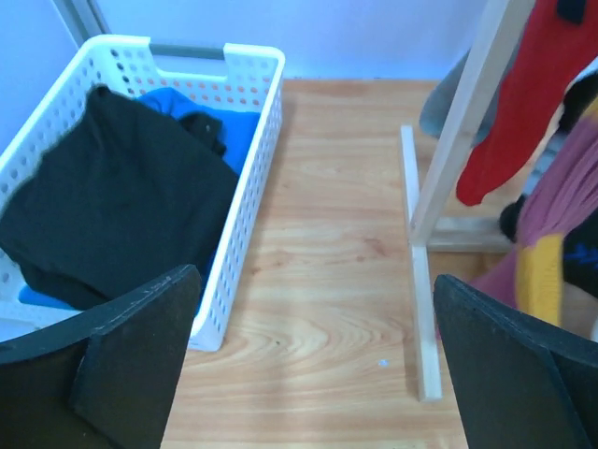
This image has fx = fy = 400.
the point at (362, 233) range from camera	15 inches
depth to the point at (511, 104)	9 inches
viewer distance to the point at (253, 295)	14 inches
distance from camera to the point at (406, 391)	12 inches
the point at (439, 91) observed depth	12 inches
